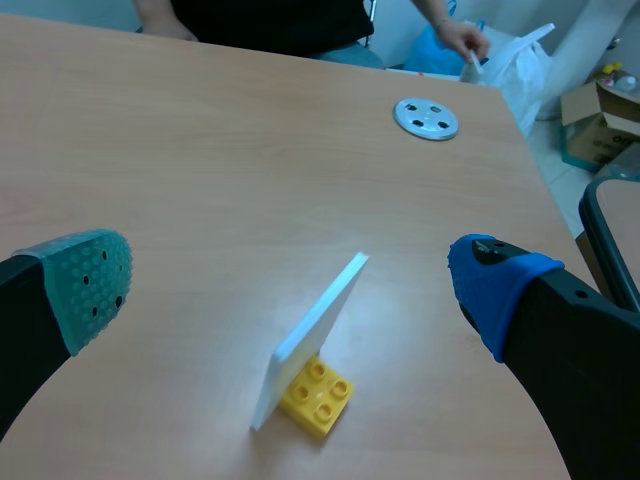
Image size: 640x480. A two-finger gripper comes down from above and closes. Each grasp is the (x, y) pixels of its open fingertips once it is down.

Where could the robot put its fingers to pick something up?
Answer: [[288, 314], [337, 354]]

